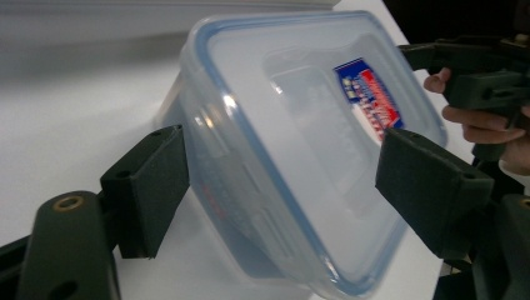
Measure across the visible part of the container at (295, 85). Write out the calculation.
Actual span ≈ 11.9 cm
Opposite edges: (235, 17), (384, 268)
Span in the image = √((384 - 235)² + (268 - 17)²) = 292 px
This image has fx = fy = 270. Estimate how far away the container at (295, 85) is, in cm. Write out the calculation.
Distance from the camera = focal length × actual span / span in the image = 270 × 11.9 / 292 = 11.0 cm
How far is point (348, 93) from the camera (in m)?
0.141
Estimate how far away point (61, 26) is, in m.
0.138
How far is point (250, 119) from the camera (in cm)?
9.8
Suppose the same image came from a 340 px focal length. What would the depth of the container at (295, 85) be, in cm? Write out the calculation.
Distance from the camera = focal length × actual span / span in the image = 340 × 11.9 / 292 = 13.9 cm
